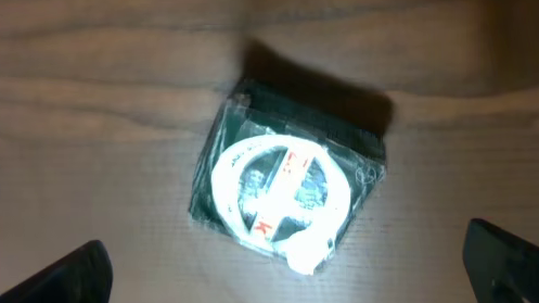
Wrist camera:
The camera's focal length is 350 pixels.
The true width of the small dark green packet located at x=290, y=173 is 64 mm.
